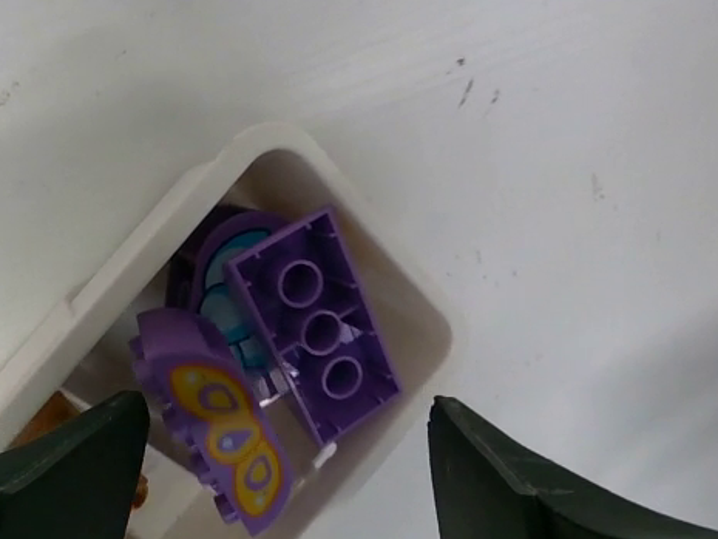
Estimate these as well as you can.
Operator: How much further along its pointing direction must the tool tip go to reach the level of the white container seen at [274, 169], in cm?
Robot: roughly 6 cm
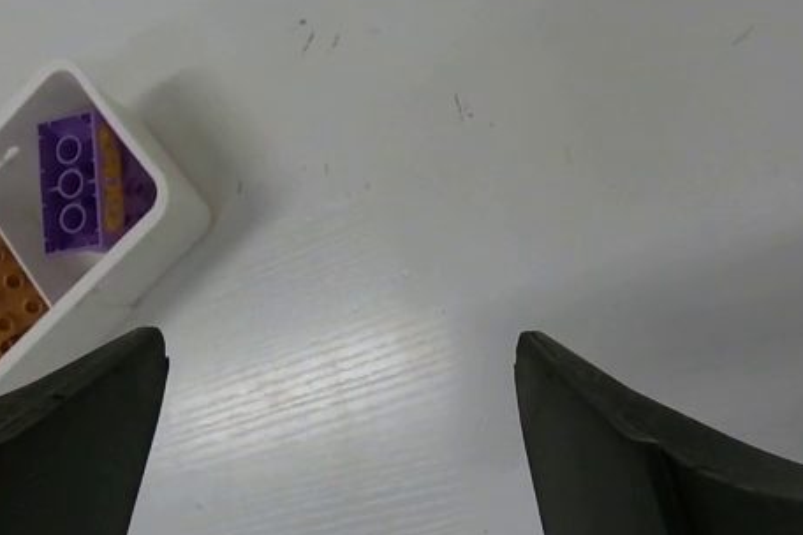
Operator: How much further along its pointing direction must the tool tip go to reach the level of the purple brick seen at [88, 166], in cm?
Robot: roughly 15 cm
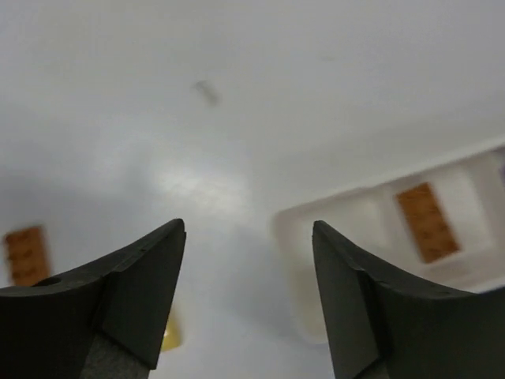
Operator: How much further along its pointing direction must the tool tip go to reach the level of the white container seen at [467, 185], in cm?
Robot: roughly 10 cm
